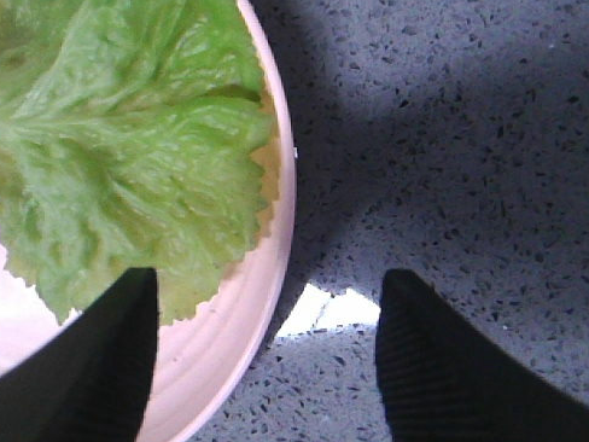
Q1. What forward distance along the approach axis separates the fingertips from the lettuce?
A1. Approximately 0.073 meters.

Q2. To center the lettuce on the gripper's axis, what sideways and vertical motion is required?
A2. Left by 0.054 meters / up by 0.019 meters.

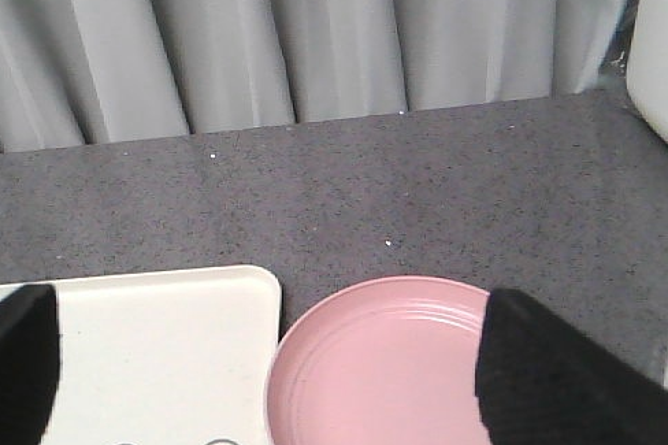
Q3. What forward distance along the approach axis separates the fingertips from the pink plate?
A3. Approximately 0.246 meters.

Q4. To center the pink plate on the gripper's axis, what sideways and vertical motion is required?
A4. Right by 0.069 meters / down by 0.245 meters.

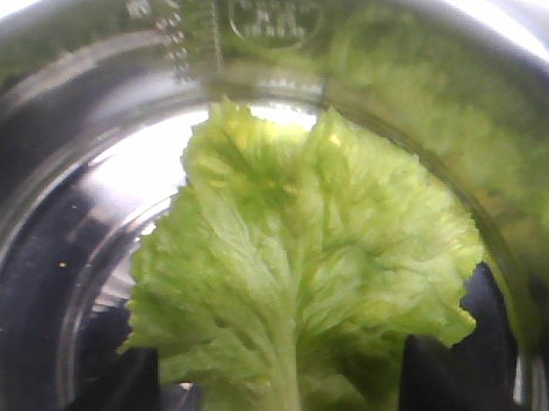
Q5. What forward distance along the approach axis separates the fingertips from the lettuce seen at [306, 247]?
A5. Approximately 0.018 meters.

Q6. To center the lettuce seen at [306, 247] on the gripper's axis, what sideways and vertical motion is required?
A6. Right by 0.007 meters / up by 0.022 meters.

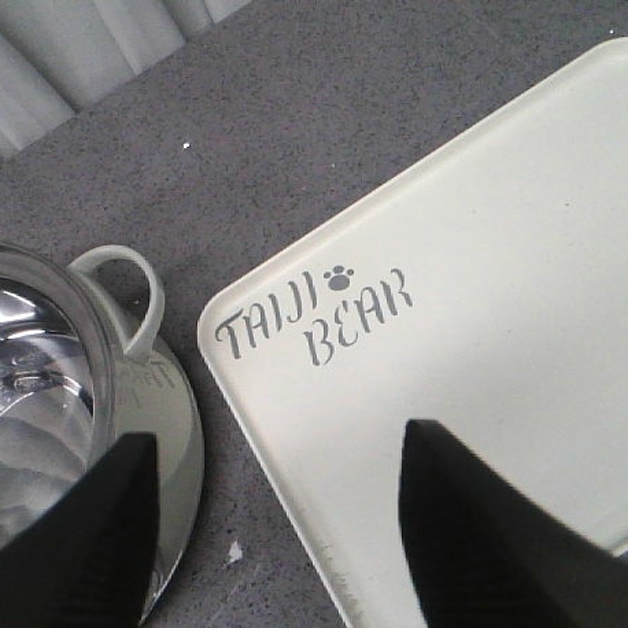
Q7. What forward distance along the approach axis separates the fingertips from the tray?
A7. Approximately 0.295 meters.

